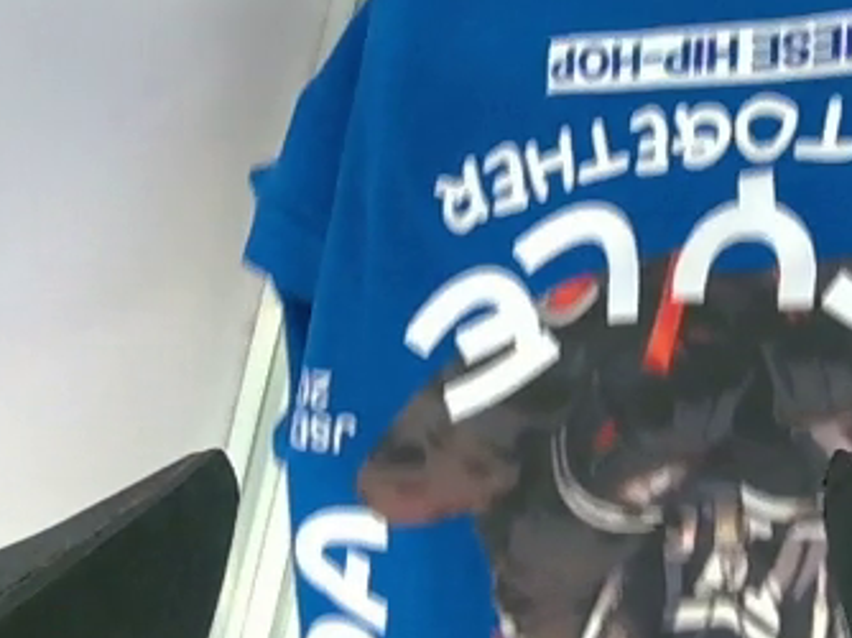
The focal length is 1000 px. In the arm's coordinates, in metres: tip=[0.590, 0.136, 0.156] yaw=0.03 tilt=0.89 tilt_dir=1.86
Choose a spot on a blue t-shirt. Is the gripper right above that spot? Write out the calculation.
Blue t-shirt: at (738, 146)
Where the gripper would land: (647, 422)
Gap right in the image ≈ 0.023 m
Gap up in the image ≈ 0.069 m
Image right, in the arm's axes = (cos(yaw), sin(yaw)) = (cos(0.03), sin(0.03)) = (1.000, 0.030)
Image up, in the arm's axes = (-sin(yaw), cos(yaw)) = (-0.030, 1.000)
Move = gap right * image right + gap up * image up = 0.023 * (1.000, 0.030) + 0.069 * (-0.030, 1.000) = (0.021, 0.070) m
New position = tip + move = (0.590, 0.136) + (0.021, 0.070) = (0.611, 0.206) m
Length of the move = sqrt(0.021^2 + 0.070^2) = 0.073 m
Lined up (within 0.02 m)? 0.073 >= 0.02, so no
